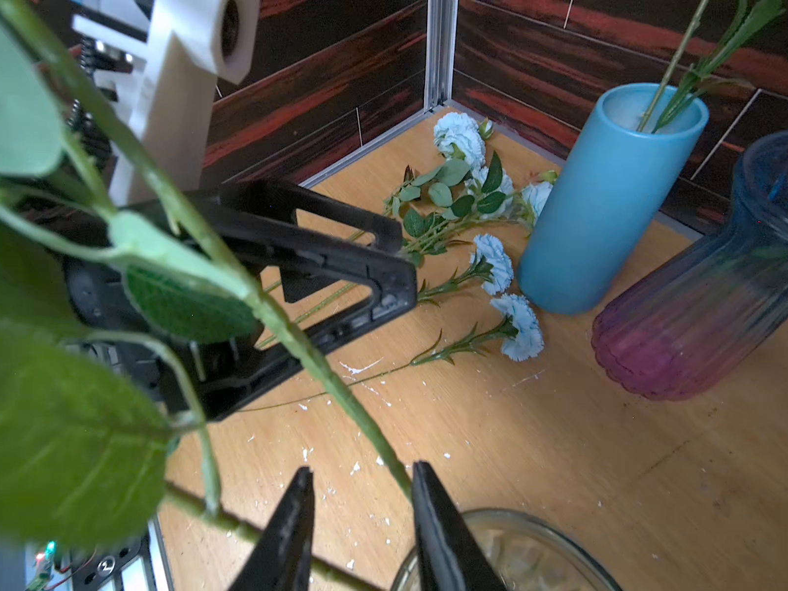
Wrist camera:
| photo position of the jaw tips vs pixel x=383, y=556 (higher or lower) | Higher. |
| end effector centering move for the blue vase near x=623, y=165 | Right by 21 cm, up by 5 cm. |
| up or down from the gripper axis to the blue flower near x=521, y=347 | Down. |
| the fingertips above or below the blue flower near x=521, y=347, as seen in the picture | Below. |
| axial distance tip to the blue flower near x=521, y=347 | 24 cm. |
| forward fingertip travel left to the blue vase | 22 cm. |
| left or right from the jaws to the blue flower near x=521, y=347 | Right. |
